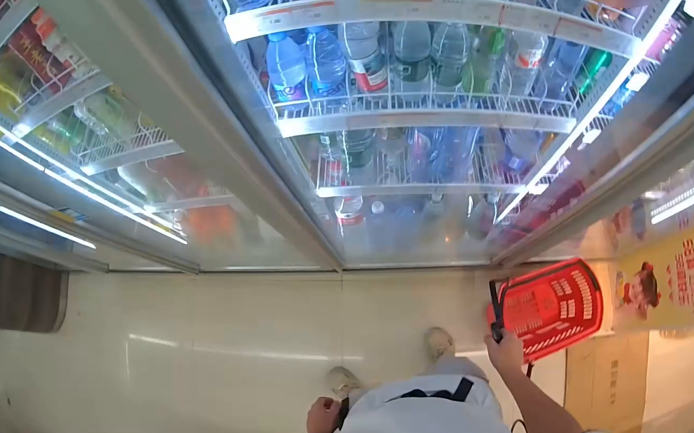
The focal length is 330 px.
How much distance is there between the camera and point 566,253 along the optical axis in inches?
58.72

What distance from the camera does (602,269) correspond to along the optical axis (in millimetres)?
1323

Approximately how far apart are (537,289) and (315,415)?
1.17 meters

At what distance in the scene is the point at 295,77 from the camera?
58.1 cm

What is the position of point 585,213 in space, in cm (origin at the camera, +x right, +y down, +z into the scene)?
(57.3, -2.2, 63.9)

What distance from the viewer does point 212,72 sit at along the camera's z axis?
0.33 metres

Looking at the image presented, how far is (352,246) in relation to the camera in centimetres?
125.5

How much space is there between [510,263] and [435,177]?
534 millimetres

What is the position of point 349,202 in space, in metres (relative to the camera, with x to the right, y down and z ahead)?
(0.008, -0.048, 1.102)

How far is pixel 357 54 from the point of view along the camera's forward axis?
1.765 ft

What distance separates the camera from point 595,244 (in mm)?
1374

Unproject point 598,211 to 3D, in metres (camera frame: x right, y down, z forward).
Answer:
(0.590, -0.026, 0.605)

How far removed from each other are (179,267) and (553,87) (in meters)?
1.64

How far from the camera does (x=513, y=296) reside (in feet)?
4.38

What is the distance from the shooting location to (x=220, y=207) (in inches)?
45.40

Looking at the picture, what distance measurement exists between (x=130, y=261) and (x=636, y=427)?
121.23 inches

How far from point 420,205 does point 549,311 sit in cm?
82.7

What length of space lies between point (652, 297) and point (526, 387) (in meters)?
1.09
